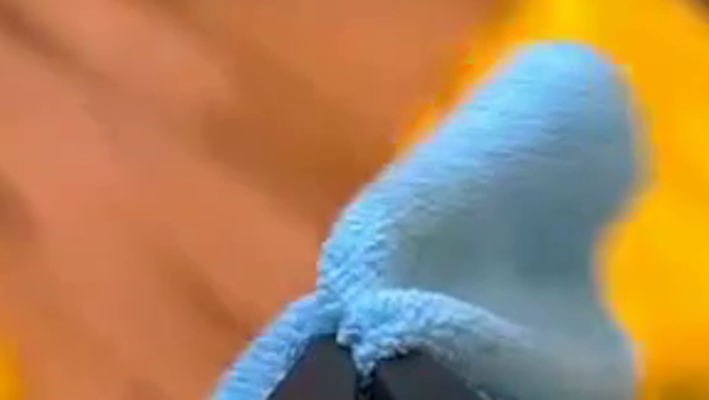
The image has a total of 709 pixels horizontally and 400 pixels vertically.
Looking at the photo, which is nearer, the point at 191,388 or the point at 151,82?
the point at 191,388

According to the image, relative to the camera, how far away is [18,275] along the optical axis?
0.329 meters

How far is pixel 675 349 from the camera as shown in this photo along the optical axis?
1.005 feet

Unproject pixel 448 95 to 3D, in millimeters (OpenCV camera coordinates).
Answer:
(39, -45, 353)

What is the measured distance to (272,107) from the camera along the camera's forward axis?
0.355 m

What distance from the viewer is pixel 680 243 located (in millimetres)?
319

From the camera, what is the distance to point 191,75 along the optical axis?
1.176 ft

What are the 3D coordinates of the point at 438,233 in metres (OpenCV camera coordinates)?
(0.012, 0.005, 0.122)

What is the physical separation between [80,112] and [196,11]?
0.070 metres

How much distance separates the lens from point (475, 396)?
8.5 centimetres

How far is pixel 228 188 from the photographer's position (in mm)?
343

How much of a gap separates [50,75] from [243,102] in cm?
8.9

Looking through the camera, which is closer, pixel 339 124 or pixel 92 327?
pixel 92 327

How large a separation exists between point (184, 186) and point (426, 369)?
264mm

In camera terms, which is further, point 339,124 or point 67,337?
point 339,124

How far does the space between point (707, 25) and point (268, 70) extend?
18.7 centimetres

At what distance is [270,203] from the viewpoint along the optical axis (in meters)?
0.342

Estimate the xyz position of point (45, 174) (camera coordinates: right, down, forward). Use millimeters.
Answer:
(-135, -11, 343)

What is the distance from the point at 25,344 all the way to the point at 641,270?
0.248 m

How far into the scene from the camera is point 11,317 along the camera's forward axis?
1.062 ft

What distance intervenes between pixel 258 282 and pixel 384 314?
0.760ft
